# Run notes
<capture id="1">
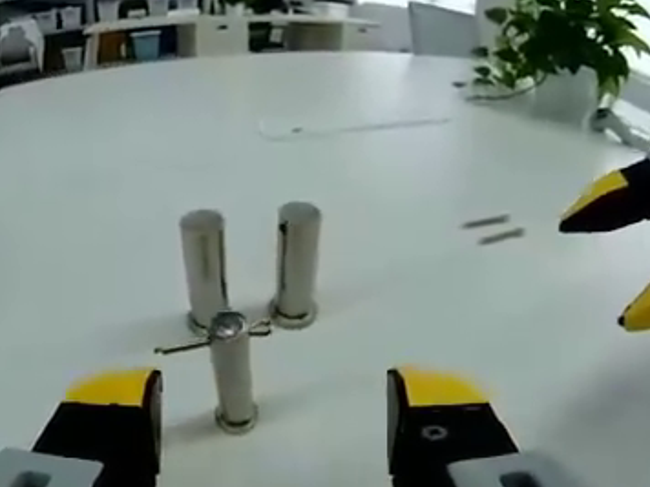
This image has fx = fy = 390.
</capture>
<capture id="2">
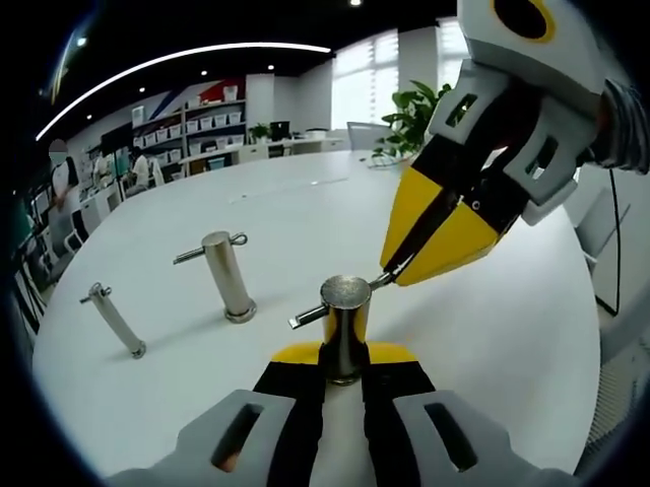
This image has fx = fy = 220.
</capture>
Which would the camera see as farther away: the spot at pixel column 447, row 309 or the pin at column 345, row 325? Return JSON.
{"estimate": "spot at pixel column 447, row 309"}
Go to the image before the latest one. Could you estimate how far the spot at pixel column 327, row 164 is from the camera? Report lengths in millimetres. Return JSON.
{"estimate_mm": 374}
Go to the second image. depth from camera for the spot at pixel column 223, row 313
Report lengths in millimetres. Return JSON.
{"estimate_mm": 147}
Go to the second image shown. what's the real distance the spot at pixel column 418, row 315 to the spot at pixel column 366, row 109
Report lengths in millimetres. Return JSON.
{"estimate_mm": 3810}
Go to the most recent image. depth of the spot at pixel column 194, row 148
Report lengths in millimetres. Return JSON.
{"estimate_mm": 3616}
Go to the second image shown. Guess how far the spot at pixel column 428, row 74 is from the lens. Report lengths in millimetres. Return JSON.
{"estimate_mm": 1875}
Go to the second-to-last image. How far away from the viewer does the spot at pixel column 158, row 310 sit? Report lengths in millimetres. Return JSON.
{"estimate_mm": 198}
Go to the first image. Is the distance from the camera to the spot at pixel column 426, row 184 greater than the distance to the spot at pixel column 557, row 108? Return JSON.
{"estimate": false}
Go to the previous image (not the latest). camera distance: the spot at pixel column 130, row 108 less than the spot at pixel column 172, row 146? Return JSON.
{"estimate": false}
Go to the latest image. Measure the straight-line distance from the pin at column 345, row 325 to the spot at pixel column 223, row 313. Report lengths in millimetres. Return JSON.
{"estimate_mm": 117}
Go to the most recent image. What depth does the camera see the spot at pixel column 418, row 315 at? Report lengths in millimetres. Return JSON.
{"estimate_mm": 150}
